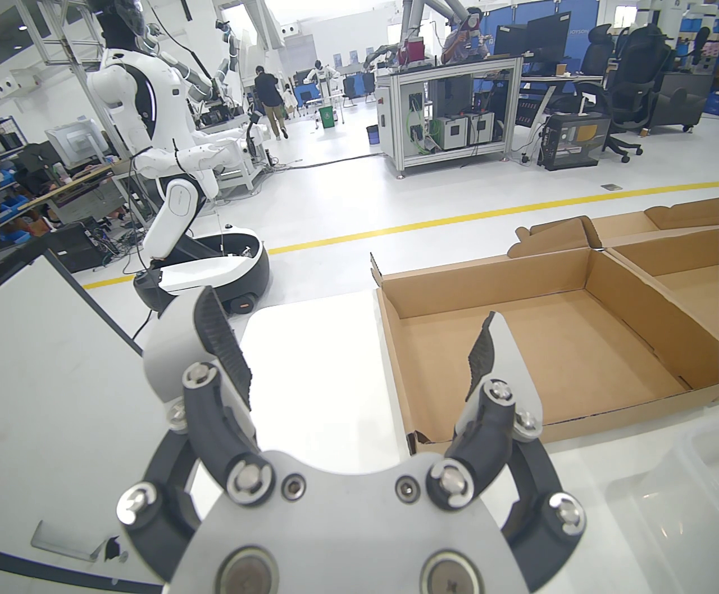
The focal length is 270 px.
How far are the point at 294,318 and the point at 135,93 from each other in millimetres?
1213

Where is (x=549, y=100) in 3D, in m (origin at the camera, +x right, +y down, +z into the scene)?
(2.091, -2.081, 2.598)

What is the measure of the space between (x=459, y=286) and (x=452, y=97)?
134.34 inches

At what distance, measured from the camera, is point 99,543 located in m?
0.353

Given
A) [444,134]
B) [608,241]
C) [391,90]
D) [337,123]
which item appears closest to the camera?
[608,241]

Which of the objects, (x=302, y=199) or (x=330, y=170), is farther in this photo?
(x=330, y=170)

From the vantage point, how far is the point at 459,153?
9.166 ft

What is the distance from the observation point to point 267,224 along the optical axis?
8.561ft

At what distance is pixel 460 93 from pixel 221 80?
10.150 ft

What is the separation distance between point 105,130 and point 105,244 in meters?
2.039

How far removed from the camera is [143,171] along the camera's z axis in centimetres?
107.5

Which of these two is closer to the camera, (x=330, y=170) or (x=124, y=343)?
(x=124, y=343)

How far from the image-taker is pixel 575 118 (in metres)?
2.375

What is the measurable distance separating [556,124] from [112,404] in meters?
3.644

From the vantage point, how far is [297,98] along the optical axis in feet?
18.793

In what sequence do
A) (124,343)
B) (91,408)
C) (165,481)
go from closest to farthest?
(165,481) < (91,408) < (124,343)

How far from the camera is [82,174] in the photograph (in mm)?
3059

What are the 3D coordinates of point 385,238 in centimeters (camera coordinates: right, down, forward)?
(28.0, -46.6, 201.6)

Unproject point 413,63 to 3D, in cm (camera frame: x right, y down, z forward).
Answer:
(61.6, -225.4, 244.0)

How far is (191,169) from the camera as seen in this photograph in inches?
42.65

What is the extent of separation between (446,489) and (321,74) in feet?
22.967

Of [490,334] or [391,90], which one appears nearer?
[490,334]

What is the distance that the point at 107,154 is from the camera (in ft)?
11.310
